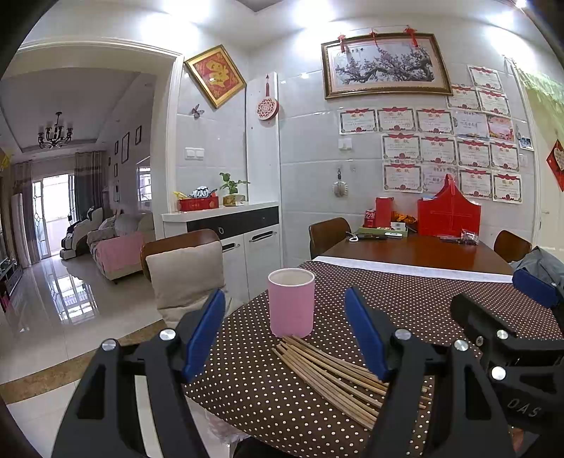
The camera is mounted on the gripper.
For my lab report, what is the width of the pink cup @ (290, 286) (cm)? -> Approx. 7.7 centimetres
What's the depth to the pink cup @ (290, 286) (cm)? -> Approx. 33.4 centimetres
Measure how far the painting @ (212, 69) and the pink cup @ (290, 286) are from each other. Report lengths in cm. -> Approx. 189.1 centimetres
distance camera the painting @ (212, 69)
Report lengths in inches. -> Approx. 52.9 inches
